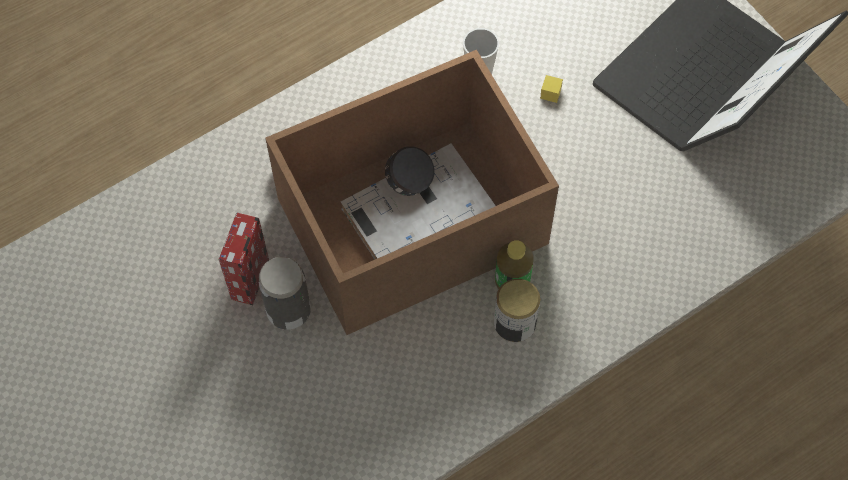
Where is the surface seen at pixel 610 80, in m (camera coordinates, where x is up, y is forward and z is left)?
(0.302, 2.646, -0.353)

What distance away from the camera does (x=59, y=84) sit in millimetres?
3432

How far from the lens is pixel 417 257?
7.514 feet

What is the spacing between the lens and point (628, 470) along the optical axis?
2.995 metres

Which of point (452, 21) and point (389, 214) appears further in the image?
point (452, 21)

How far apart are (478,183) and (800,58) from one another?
0.607 metres

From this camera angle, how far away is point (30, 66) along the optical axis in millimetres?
3456

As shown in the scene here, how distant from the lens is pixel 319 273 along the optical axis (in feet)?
7.965

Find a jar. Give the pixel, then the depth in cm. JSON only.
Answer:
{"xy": [284, 293], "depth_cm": 230.8}

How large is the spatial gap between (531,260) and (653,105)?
44.3 cm

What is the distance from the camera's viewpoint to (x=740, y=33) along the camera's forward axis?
2690 mm

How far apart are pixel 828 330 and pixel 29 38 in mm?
2054

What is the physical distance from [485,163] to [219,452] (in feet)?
2.348

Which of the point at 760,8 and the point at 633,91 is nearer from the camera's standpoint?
the point at 633,91

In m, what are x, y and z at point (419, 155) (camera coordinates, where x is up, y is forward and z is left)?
(0.151, 2.494, 0.008)

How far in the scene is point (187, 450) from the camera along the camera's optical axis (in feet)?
7.677

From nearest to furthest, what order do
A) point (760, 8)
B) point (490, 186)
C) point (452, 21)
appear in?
point (490, 186) → point (452, 21) → point (760, 8)

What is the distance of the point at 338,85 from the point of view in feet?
8.719
